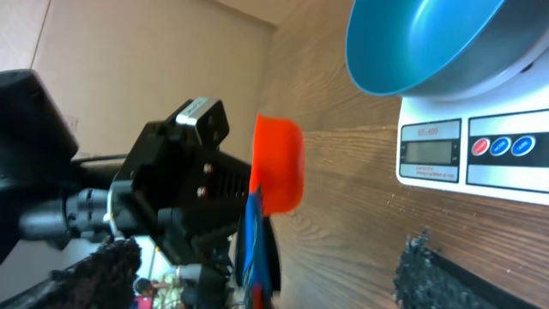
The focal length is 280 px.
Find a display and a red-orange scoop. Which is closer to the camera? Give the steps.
Display: pixel (425, 153), depth ≈ 27.0 cm
Red-orange scoop: pixel (279, 155), depth ≈ 14.6 cm
Depths: 14.6 < 27.0
Closer: red-orange scoop
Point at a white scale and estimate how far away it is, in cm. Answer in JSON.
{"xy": [473, 147], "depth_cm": 22.7}
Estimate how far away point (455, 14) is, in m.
0.247
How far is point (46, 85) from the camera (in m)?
0.764
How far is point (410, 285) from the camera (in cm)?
8.9
